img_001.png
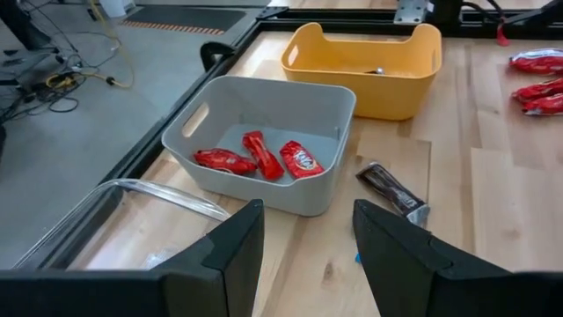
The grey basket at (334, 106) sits 13.6 in from the camera.
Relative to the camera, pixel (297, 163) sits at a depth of 13.6 in.
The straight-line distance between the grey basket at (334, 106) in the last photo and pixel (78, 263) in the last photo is 13.6 in.
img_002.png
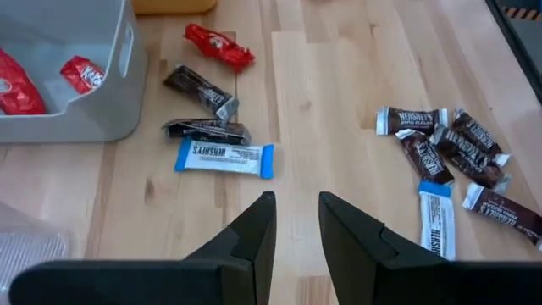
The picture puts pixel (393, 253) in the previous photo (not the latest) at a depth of 3.0 in.
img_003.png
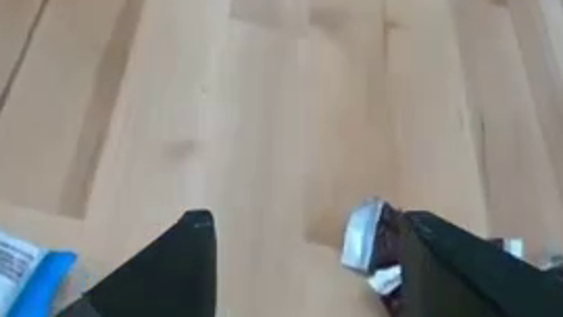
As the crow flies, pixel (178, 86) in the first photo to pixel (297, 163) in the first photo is 81.5 in.
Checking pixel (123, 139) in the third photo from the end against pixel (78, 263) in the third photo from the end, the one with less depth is pixel (78, 263) in the third photo from the end.
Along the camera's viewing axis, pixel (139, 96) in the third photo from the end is 84.9 in out.
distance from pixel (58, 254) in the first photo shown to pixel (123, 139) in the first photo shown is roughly 69.2 in
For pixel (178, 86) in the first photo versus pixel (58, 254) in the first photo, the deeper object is pixel (178, 86) in the first photo.
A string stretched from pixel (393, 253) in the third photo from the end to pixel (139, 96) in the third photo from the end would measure 95.4 in.
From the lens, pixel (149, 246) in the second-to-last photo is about 9.3 in away.
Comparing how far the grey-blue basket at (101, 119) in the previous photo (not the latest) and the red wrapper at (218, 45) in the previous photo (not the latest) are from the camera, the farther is the red wrapper.
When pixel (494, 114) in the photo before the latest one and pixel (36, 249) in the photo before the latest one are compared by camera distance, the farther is pixel (494, 114) in the photo before the latest one.
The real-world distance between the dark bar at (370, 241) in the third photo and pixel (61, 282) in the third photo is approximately 4.9 in.
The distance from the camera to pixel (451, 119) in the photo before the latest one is 12.1 in.
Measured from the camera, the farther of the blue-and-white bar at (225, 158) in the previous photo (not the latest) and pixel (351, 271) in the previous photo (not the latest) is the blue-and-white bar at (225, 158) in the previous photo (not the latest).
